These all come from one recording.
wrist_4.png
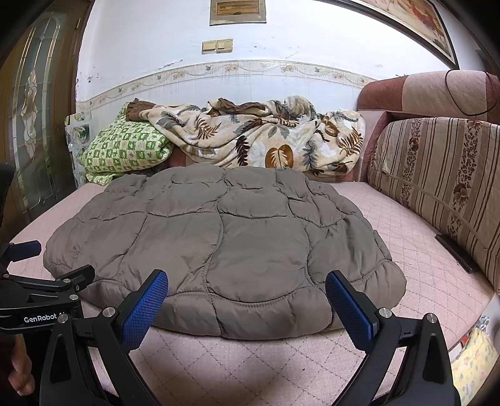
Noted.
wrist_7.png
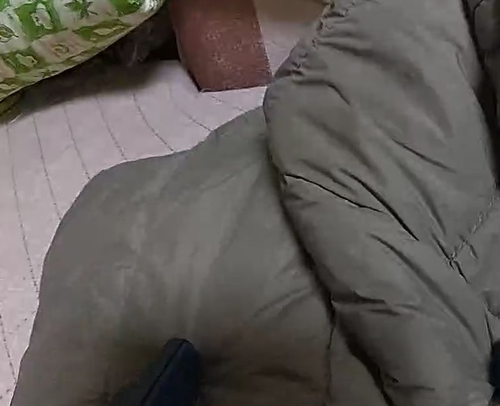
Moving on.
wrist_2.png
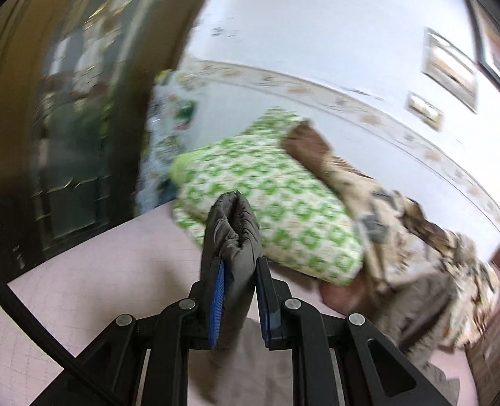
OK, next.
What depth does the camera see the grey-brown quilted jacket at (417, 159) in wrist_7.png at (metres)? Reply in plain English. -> The range from the camera to the grey-brown quilted jacket at (417, 159) in wrist_7.png is 0.11 m.
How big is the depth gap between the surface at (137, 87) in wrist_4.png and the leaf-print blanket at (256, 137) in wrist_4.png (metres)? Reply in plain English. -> With the leaf-print blanket at (256, 137) in wrist_4.png set to zero depth, the surface at (137, 87) in wrist_4.png sits at 0.13 m.
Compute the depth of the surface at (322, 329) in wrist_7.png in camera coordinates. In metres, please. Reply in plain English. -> The depth of the surface at (322, 329) in wrist_7.png is 0.10 m.
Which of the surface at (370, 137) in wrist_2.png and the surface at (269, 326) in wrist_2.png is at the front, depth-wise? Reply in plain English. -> From the camera's viewpoint, the closer of the surface at (370, 137) in wrist_2.png and the surface at (269, 326) in wrist_2.png is the surface at (269, 326) in wrist_2.png.
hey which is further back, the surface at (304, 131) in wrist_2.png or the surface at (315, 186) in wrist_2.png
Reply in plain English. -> Out of the surface at (304, 131) in wrist_2.png and the surface at (315, 186) in wrist_2.png, the one further from the camera is the surface at (304, 131) in wrist_2.png.
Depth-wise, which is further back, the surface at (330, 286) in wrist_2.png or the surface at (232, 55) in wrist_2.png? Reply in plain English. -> Of the surface at (330, 286) in wrist_2.png and the surface at (232, 55) in wrist_2.png, the more distant from the viewpoint is the surface at (232, 55) in wrist_2.png.
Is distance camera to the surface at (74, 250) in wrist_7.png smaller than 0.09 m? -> No
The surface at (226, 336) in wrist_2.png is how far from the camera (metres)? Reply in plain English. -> The surface at (226, 336) in wrist_2.png has a depth from the camera of 0.12 m.
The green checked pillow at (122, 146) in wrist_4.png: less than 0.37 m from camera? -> No
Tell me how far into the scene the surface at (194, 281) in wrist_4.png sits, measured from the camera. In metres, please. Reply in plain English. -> The camera sees the surface at (194, 281) in wrist_4.png at a depth of 0.16 m.
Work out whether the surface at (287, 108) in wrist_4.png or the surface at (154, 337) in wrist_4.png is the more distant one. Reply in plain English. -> Comparing the surface at (154, 337) in wrist_4.png and the surface at (287, 108) in wrist_4.png, the more distant object is the surface at (287, 108) in wrist_4.png.
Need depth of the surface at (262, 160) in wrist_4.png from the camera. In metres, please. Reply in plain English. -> The z-distance from the camera to the surface at (262, 160) in wrist_4.png is 0.71 m.
